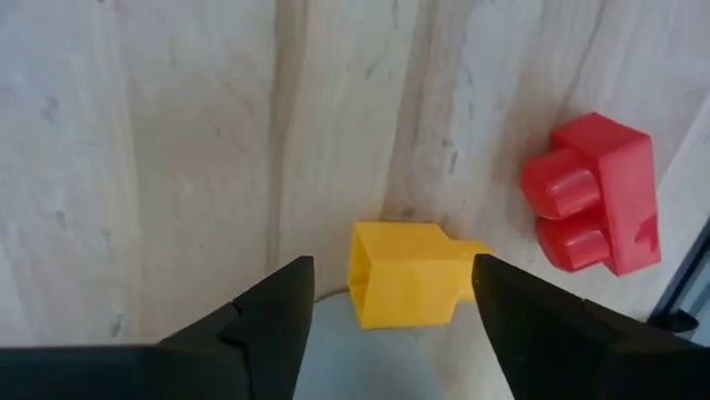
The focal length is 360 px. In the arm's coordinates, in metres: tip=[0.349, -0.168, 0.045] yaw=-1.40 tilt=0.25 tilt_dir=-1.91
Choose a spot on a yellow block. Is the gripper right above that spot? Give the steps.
Yellow block: pixel (405, 276)
Spot straight below the gripper: (357, 200)
Gap right in the image ≈ 0.010 m
Gap up in the image ≈ -0.017 m
Image right, in the arm's axes = (cos(yaw), sin(yaw)) = (cos(-1.40), sin(-1.40)) = (0.170, -0.985)
Image up, in the arm's axes = (-sin(yaw), cos(yaw)) = (0.985, 0.170)
Move = gap right × image right + gap up × image up = 0.010 × (0.170, -0.985) + (-0.017) × (0.985, 0.170) = (-0.015, -0.013) m
New position = tip + move = (0.349, -0.168) + (-0.015, -0.013) = (0.334, -0.181) m
Length of the move = √((-0.015)² + (-0.013)²) = 0.01985 m
Lined up (within 0.02 m)? 0.01985 < 0.02, so yes
